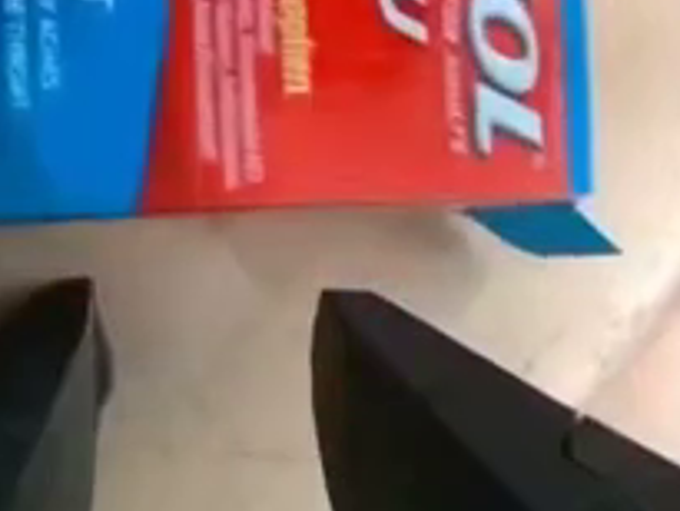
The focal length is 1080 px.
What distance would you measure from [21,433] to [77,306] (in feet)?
0.087

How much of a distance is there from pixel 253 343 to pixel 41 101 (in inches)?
1.79

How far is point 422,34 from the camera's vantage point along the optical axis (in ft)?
0.368

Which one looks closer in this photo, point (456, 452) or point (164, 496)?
point (456, 452)

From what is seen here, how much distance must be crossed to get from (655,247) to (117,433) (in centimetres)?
9.5

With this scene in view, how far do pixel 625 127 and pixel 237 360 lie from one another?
0.078 meters

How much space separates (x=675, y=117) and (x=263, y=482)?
0.304ft

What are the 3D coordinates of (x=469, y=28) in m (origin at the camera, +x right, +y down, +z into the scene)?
(0.013, -0.024, 0.116)

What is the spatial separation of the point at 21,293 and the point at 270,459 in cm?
3.7

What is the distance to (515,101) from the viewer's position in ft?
0.397

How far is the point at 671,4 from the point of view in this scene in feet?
0.582

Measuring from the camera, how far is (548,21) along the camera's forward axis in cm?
12.5

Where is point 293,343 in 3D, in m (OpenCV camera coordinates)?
(-0.006, 0.010, 0.126)

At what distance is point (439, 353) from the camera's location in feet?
0.302

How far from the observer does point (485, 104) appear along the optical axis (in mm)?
118

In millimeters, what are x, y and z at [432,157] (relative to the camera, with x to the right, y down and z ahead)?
(9, -10, 113)

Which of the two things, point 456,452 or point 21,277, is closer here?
point 456,452

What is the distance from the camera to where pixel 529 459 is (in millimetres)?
74

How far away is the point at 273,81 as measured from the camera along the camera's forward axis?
0.329ft

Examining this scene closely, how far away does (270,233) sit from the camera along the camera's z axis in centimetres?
12.3
